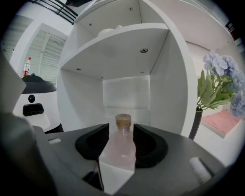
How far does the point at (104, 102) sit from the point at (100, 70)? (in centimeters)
I'd say 18.7 cm.
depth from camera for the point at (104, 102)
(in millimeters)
The depth is 329 mm.
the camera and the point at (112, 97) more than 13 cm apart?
Yes
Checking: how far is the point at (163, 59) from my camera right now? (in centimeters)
The camera is 10.5 cm from the point at (163, 59).
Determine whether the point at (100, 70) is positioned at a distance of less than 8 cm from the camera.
No
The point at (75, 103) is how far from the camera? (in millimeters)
Roughly 174 mm from the viewpoint.
